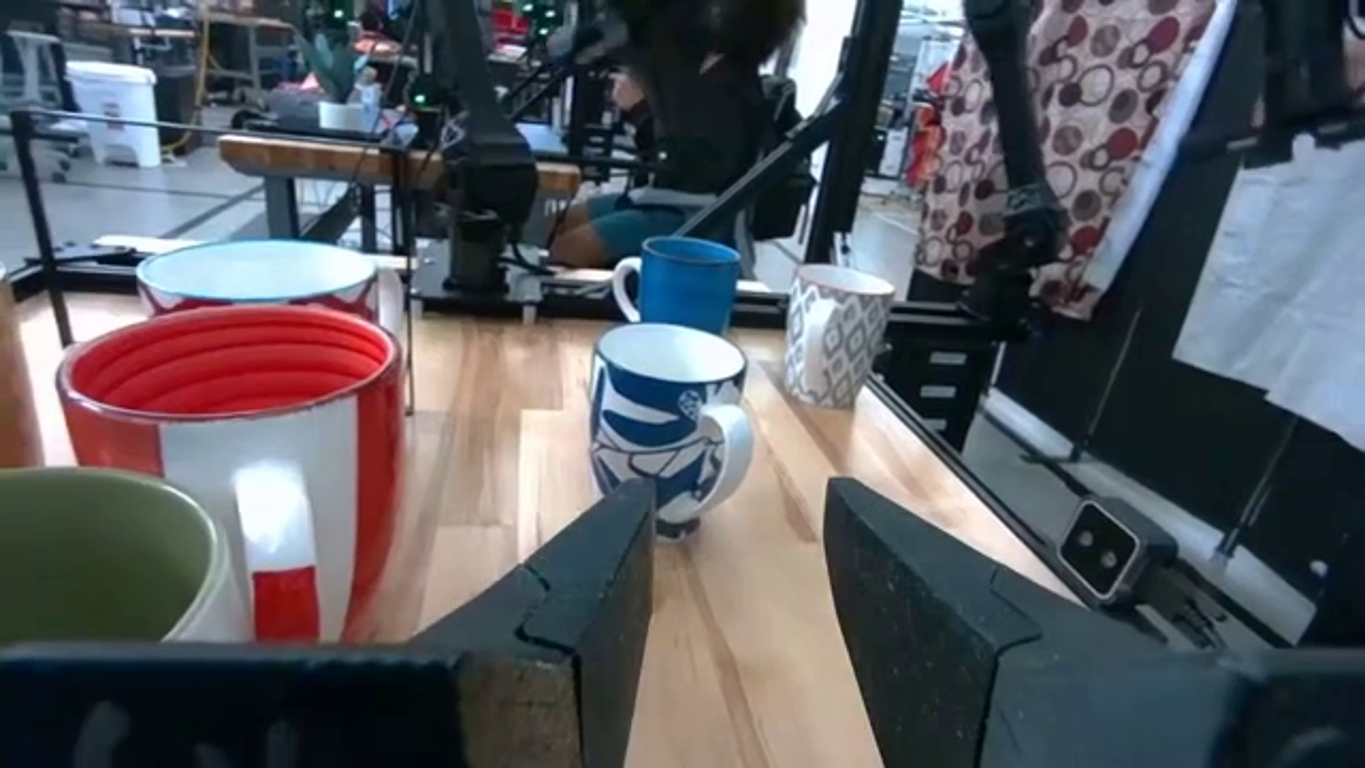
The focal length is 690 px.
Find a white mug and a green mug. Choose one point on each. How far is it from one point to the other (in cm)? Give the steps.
White mug: at (841, 297), depth ≈ 53.4 cm
Green mug: at (116, 562), depth ≈ 17.0 cm
Difference across the image ≈ 28.5 cm
Depth difference = 53.4 − 17.0 = 36.4 cm
Total distance = √(difference across the image² + depth difference²) = √(28.5² + 36.4²) = 46.2 cm
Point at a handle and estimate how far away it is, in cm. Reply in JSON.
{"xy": [271, 504], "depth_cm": 17.1}
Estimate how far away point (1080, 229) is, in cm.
218.6
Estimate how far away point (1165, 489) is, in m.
2.070
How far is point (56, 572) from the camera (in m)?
0.169
